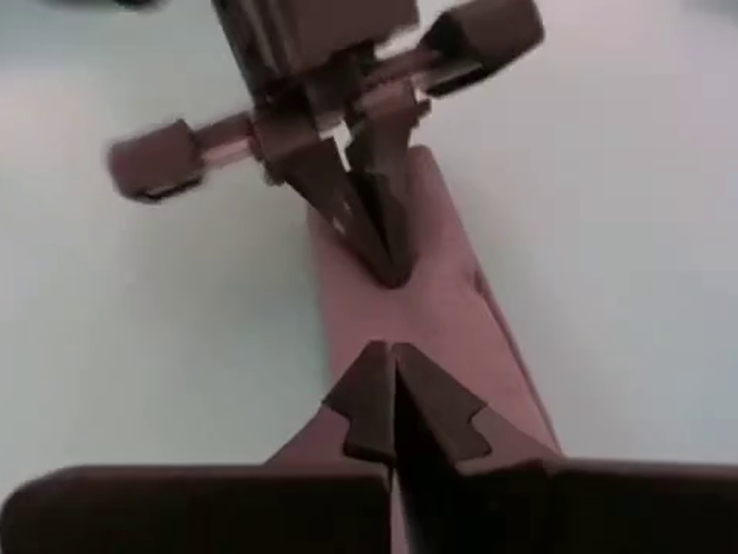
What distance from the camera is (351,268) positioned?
0.262 meters

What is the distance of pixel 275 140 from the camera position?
228mm

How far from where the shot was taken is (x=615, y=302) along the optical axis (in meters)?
0.260

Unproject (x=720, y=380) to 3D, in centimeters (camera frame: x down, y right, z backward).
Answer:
(4.7, 15.8, -23.3)

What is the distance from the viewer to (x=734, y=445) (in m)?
0.216

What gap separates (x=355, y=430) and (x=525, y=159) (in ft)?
0.939

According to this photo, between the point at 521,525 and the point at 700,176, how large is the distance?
32.4cm

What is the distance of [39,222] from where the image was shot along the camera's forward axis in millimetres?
303

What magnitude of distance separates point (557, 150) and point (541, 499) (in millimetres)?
315

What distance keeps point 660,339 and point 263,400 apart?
0.626ft

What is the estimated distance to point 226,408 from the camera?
0.728 ft

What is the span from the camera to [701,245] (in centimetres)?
27.8

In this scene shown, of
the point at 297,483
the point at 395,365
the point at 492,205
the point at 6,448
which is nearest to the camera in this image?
the point at 297,483

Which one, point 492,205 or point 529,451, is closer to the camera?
point 529,451

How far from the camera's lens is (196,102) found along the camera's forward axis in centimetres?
37.5

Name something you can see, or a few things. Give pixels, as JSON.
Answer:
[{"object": "roll", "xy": [434, 330]}]

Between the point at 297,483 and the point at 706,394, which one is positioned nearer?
the point at 297,483

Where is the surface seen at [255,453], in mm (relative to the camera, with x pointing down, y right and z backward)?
(76, -49, -211)
